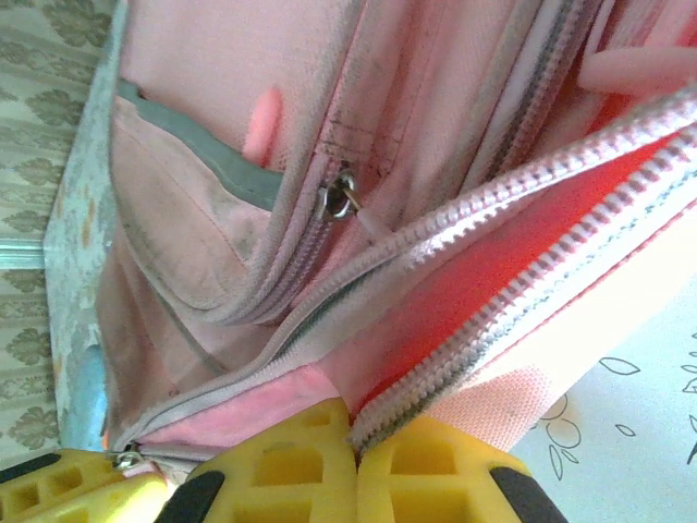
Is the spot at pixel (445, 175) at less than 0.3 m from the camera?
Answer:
Yes.
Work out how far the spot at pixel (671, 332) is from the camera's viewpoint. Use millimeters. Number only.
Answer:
110
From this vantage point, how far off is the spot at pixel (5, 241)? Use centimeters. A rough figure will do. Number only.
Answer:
77
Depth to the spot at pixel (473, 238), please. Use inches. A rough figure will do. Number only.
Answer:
3
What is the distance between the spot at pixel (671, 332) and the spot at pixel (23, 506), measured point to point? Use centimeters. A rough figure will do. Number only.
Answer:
22
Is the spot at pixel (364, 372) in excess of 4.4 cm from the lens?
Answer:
Yes.
